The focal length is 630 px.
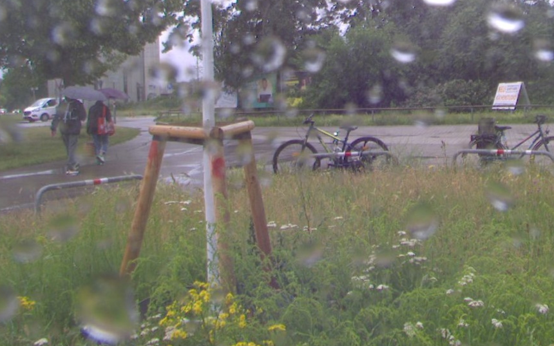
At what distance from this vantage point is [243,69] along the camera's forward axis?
49.1m

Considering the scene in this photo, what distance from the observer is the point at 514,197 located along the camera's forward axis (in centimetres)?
635

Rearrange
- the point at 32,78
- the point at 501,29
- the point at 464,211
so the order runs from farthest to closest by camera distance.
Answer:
the point at 501,29 → the point at 32,78 → the point at 464,211

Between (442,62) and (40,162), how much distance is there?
32.6 m

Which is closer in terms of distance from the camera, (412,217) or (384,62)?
(412,217)

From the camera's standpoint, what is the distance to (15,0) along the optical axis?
15.8 metres

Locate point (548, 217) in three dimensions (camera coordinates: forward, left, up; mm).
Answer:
(5669, -2536, -416)

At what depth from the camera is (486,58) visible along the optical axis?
128 ft

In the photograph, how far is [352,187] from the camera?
7.75m

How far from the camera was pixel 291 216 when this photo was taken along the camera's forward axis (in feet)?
20.8

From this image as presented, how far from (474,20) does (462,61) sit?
526 cm

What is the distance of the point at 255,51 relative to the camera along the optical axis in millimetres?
48696

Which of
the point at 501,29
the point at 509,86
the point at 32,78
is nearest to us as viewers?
the point at 32,78

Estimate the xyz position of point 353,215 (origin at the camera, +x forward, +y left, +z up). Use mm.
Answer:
(6165, -750, -398)

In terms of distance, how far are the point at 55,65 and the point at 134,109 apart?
40.2m

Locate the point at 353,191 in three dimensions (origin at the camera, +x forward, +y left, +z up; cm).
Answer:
(722, -89, -21)

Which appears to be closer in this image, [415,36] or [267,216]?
[267,216]

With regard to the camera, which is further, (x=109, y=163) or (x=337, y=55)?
(x=337, y=55)

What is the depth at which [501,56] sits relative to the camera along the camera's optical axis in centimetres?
3838

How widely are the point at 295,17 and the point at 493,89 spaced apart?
69.7 feet

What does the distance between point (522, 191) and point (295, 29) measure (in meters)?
42.3

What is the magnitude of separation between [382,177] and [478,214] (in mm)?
2616

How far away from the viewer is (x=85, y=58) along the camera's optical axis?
3107 cm
